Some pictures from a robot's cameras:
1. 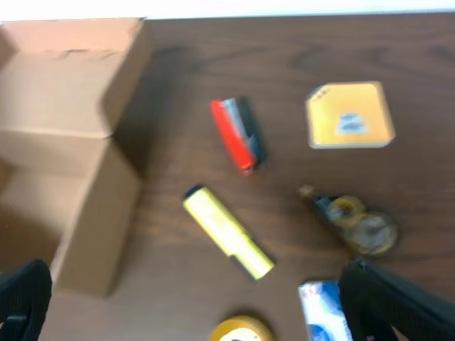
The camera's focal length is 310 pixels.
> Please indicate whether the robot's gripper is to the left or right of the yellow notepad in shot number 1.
left
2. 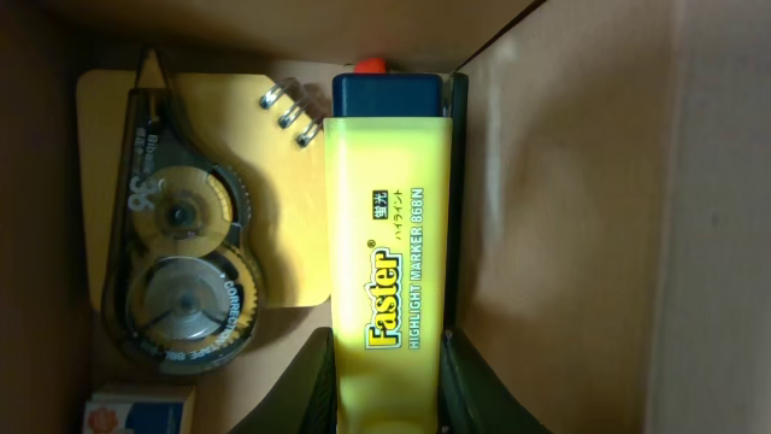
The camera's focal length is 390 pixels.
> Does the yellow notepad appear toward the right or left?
left
